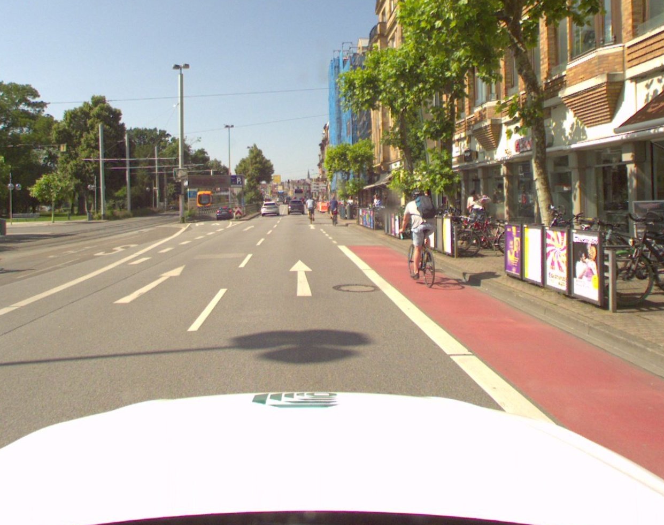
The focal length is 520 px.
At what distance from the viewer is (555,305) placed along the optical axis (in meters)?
7.51

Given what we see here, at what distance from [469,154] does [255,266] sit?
49.5 feet

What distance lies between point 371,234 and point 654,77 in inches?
489

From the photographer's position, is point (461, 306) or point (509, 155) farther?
point (509, 155)

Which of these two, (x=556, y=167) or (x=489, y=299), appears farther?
(x=556, y=167)

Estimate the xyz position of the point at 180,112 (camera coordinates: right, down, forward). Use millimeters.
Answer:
(-12354, -11950, 40070)

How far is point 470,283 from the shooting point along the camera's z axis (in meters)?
10.3

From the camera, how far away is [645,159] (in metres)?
13.0

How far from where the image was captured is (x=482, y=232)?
42.6ft

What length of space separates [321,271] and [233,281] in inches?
85.3

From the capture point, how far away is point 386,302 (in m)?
8.16

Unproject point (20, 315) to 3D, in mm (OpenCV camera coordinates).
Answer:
(-4796, 803, 7714)

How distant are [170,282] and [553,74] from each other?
13.7 meters

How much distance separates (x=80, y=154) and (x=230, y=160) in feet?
70.8

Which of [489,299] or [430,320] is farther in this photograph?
[489,299]

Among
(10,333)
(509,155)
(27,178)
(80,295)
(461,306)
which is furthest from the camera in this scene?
(27,178)

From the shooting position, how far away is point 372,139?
4722 centimetres

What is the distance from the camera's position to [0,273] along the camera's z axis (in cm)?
1361

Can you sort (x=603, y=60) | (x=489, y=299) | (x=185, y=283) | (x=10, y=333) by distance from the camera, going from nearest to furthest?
(x=10, y=333) < (x=489, y=299) < (x=185, y=283) < (x=603, y=60)

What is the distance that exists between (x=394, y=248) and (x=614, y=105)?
748cm

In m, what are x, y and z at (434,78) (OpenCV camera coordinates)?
(3.12, -5.63, 15.82)

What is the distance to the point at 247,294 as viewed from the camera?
8804 millimetres

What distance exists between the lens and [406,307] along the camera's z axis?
7822 mm
